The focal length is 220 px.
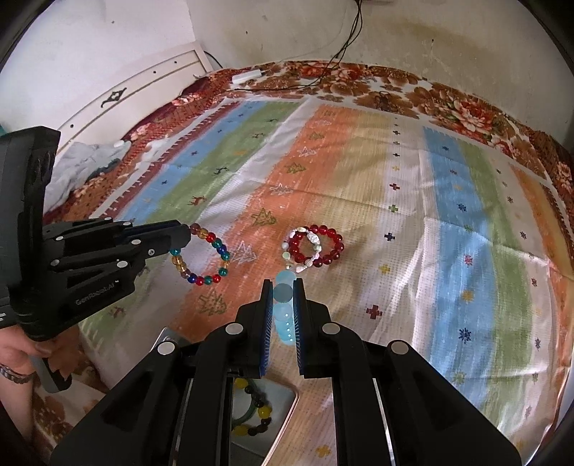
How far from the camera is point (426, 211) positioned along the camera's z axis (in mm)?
315

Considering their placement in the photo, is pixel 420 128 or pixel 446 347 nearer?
pixel 446 347

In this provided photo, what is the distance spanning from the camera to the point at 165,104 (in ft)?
2.63

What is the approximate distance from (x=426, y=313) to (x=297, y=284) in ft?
0.71

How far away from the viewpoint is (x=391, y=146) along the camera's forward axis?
1.438 ft

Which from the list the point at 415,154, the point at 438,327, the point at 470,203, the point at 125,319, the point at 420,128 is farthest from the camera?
the point at 420,128

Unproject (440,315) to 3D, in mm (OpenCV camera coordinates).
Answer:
(198, 104, 218)

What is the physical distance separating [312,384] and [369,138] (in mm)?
500

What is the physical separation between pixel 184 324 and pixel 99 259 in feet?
0.60

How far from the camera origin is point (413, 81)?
607mm

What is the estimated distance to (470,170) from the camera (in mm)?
376

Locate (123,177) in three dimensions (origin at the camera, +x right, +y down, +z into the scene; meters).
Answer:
(-0.468, -0.165, 0.492)

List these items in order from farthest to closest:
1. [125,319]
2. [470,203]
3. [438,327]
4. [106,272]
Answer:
[470,203] > [125,319] > [438,327] > [106,272]

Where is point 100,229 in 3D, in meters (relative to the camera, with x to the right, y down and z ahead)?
(-0.143, -0.004, 0.126)

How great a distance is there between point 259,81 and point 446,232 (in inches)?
36.13

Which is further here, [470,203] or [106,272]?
[470,203]

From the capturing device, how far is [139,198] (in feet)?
1.38

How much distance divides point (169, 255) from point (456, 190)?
540 mm

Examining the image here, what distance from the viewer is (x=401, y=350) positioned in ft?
0.20

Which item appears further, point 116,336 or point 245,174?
point 245,174

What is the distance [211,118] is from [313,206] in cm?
52.9

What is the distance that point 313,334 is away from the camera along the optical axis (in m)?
0.08

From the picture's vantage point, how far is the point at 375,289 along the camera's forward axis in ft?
0.83
